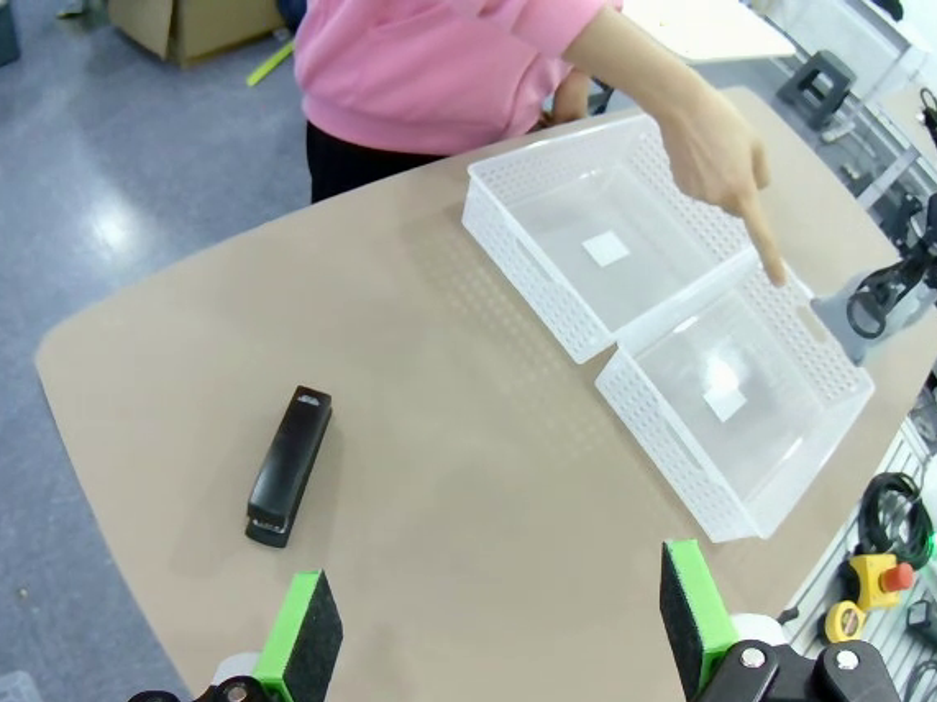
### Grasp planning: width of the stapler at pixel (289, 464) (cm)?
3 centimetres

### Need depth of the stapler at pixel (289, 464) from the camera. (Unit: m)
0.40 metres

